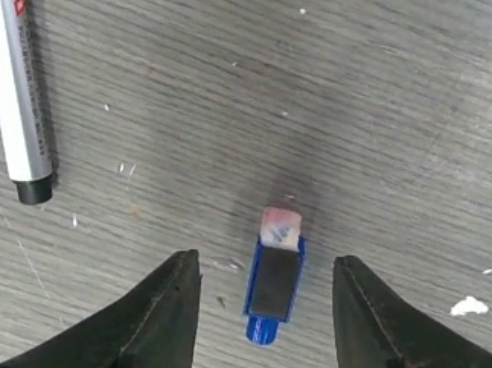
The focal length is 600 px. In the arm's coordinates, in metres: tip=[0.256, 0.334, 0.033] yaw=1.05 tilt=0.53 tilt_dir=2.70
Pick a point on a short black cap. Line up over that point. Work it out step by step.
Short black cap: pixel (32, 192)
Spot straight below the gripper: (268, 240)
Error right in the picture ≈ -0.061 m
Error up in the picture ≈ 0.016 m
Picture right, in the arm's axes = (cos(yaw), sin(yaw)) = (cos(1.05), sin(1.05)) = (0.498, 0.867)
Picture up, in the arm's axes = (-sin(yaw), cos(yaw)) = (-0.867, 0.498)
Move = error right · picture right + error up · picture up = -0.061 · (0.498, 0.867) + 0.016 · (-0.867, 0.498) = (-0.044, -0.045) m
Goal = tip + move = (0.256, 0.334) + (-0.044, -0.045) = (0.212, 0.289) m
Length of the move = √((-0.044)² + (-0.045)²) = 0.063 m
Already lined up (within 0.02 m)? 0.063 ≥ 0.02, so no
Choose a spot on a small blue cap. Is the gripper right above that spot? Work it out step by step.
Small blue cap: pixel (262, 329)
Spot straight below the gripper: (268, 240)
Error right in the picture ≈ -0.001 m
Error up in the picture ≈ -0.027 m
Picture right, in the arm's axes = (cos(yaw), sin(yaw)) = (cos(1.05), sin(1.05)) = (0.498, 0.867)
Picture up, in the arm's axes = (-sin(yaw), cos(yaw)) = (-0.867, 0.498)
Move = error right · picture right + error up · picture up = -0.001 · (0.498, 0.867) + (-0.027) · (-0.867, 0.498) = (0.023, -0.014) m
Goal = tip + move = (0.256, 0.334) + (0.023, -0.014) = (0.279, 0.320) m
Length of the move = √(0.023² + (-0.014)²) = 0.027 m
Lined up (within 0.02 m)? 0.027 ≥ 0.02, so no
